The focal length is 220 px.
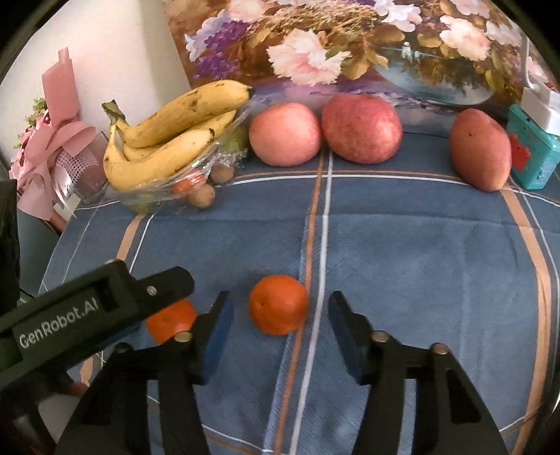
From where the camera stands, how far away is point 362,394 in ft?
0.303

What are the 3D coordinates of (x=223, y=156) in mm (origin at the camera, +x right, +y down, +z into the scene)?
(-49, -75, 177)

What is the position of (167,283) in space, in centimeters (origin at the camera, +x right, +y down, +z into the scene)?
(-5.8, 2.2, 9.9)

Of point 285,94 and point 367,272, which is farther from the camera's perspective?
point 285,94

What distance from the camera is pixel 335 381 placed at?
0.332ft

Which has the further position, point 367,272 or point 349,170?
point 349,170

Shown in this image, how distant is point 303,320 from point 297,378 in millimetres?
36

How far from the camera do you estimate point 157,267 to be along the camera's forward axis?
7.13 inches

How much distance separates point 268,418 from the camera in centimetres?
9.7

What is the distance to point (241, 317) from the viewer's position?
137 mm

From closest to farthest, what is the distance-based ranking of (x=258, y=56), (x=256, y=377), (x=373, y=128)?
(x=256, y=377) → (x=373, y=128) → (x=258, y=56)

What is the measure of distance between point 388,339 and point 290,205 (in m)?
0.129

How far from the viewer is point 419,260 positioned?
0.121m

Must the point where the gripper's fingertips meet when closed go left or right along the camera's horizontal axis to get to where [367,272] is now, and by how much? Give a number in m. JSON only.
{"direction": "right", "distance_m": 0.056}

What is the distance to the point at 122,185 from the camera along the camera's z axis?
0.600 feet

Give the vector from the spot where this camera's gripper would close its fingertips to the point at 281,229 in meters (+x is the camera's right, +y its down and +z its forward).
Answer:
(0.001, -0.045, 0.036)

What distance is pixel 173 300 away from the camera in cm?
9.8

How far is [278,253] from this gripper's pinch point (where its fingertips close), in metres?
0.037

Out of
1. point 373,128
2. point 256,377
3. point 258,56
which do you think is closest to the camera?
point 256,377

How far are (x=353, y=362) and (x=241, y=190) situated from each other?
0.177 metres

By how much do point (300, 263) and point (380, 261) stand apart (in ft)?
0.180

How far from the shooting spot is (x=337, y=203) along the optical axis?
0.163m

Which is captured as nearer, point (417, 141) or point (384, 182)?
point (384, 182)

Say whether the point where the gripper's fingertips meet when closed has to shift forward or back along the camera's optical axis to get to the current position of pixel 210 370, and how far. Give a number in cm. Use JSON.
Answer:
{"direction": "back", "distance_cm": 6.1}

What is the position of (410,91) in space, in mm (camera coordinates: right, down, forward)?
(146, -165, 162)

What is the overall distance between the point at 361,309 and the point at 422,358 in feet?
0.194

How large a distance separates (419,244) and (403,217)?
2.4cm
